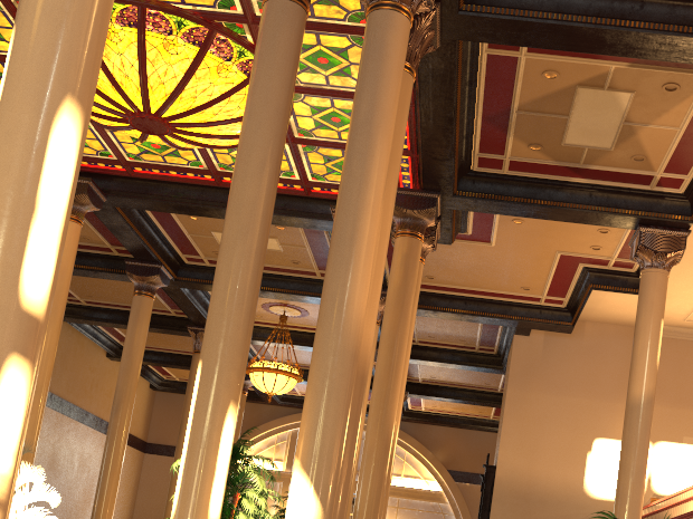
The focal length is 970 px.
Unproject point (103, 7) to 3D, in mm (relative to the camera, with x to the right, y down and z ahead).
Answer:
(-991, -992, 4293)

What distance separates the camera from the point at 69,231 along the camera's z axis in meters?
13.9

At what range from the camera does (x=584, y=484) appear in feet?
55.5

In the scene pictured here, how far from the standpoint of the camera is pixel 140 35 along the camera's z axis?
10.1 metres

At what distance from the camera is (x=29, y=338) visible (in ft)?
12.5

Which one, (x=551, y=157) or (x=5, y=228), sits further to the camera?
(x=551, y=157)

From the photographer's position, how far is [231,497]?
25.9 ft

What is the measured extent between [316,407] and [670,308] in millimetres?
11176

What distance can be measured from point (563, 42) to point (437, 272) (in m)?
7.62

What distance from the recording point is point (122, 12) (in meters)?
10.1

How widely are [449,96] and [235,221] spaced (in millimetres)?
3548

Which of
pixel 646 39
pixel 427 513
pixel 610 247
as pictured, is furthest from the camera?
pixel 427 513

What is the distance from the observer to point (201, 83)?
10.6 metres

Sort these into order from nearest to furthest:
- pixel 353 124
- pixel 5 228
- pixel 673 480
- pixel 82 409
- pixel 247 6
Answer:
pixel 5 228, pixel 353 124, pixel 247 6, pixel 673 480, pixel 82 409

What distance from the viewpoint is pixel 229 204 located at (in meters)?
7.63

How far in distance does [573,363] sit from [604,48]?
967 centimetres

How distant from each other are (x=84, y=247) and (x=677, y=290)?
33.8 ft

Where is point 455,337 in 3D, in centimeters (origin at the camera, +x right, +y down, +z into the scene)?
(225, 159, 1997)

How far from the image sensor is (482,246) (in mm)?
14851

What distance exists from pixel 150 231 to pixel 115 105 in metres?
5.50

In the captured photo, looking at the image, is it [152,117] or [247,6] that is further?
[152,117]

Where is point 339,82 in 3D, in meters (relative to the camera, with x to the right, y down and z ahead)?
(-0.09, -1.84, 10.94)

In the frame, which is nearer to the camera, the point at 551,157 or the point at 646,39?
the point at 646,39
